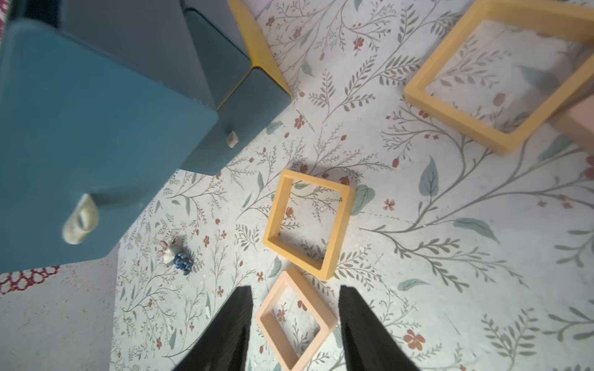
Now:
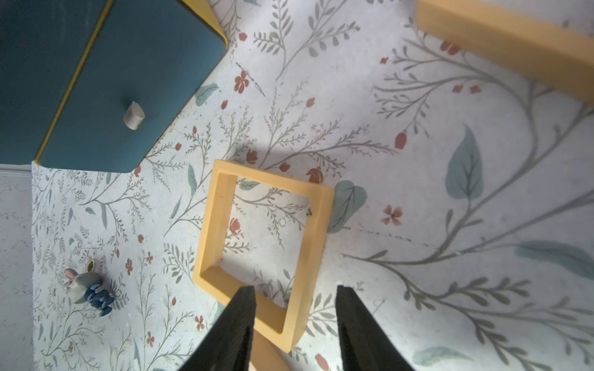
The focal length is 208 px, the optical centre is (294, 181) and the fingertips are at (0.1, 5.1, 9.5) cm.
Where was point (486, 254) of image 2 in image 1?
[439, 226]
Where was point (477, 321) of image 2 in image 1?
[433, 262]
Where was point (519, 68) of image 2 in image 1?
[457, 128]
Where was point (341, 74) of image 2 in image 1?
[362, 123]
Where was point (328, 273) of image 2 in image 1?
[350, 239]
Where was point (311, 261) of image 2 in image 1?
[340, 228]
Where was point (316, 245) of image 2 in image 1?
[343, 222]
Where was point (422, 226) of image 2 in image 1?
[405, 211]
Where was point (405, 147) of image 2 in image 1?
[398, 166]
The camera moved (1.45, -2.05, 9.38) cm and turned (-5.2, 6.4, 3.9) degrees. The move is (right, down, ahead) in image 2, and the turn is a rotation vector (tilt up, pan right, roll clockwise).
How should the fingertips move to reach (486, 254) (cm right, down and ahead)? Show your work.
Match in image 1: (439, 226)
Lens distortion: small
With the camera's turn undone = (439, 226) rotated by (5.2, -6.4, -3.9) degrees = (407, 196)
Shift in x = 407 − 486 = -79 px
Pixels from centre = 407 − 294 = 113 px
Depth = (focal length × move right − pixels from centre × move ahead) / shift = (208 × 1.45 − 113 × 9.38) / (-79) = (301.6 − 1059.94) / (-79) = -758.34 / (-79) = 9.6 cm
Right of the camera ≈ 8.9 cm
Down from the camera ≈ 3.2 cm
Offset = (right, down, depth) − fingertips = (8.9, 3.2, 9.6) − (0.1, 5.1, 9.5) = (8.8, -1.9, 0.1) cm
Would closing now pinch that exact spot? no
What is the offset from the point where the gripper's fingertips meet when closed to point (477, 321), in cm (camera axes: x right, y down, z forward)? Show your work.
Match in image 1: (433, 262)
Lens distortion: small
With the camera's turn undone = (433, 262) rotated by (5.2, -6.4, -3.9) degrees = (402, 229)
Shift in y = 229 − 321 = -92 px
Pixels from centre = 229 − 181 = 48 px
Depth = (focal length × move down − pixels from centre × move ahead) / shift = (208 × (-2.05) − 48 × 9.38) / (-92) = (-426.4 − 450.24) / (-92) = -876.64 / (-92) = 9.5 cm
Right of the camera ≈ 8.4 cm
Down from the camera ≈ 6.0 cm
Offset = (right, down, depth) − fingertips = (8.4, 6.0, 9.5) − (0.1, 5.1, 9.5) = (8.3, 0.9, 0.0) cm
Would closing now pinch that exact spot? no
